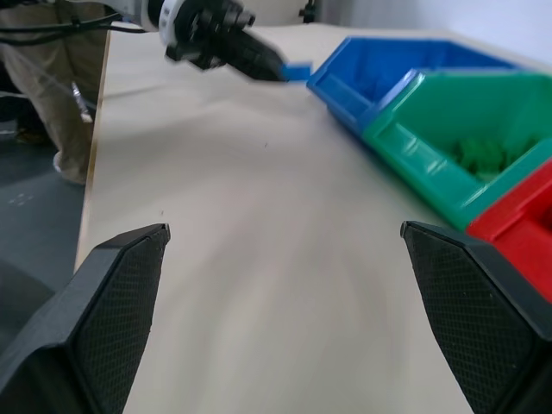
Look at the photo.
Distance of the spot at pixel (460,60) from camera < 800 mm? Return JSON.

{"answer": true}

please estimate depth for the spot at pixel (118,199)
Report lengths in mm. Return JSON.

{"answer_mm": 229}

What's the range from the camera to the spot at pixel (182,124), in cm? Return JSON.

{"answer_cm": 32}

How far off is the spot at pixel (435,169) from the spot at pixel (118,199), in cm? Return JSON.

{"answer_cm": 22}

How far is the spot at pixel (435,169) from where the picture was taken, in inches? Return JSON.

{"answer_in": 9}

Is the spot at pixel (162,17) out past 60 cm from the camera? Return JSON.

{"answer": false}

